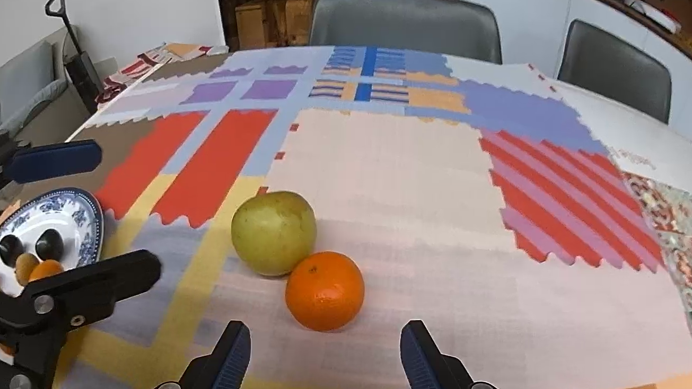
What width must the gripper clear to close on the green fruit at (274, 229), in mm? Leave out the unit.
47
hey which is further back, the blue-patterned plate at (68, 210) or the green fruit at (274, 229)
blue-patterned plate
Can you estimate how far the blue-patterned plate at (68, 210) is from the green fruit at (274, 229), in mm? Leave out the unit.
228
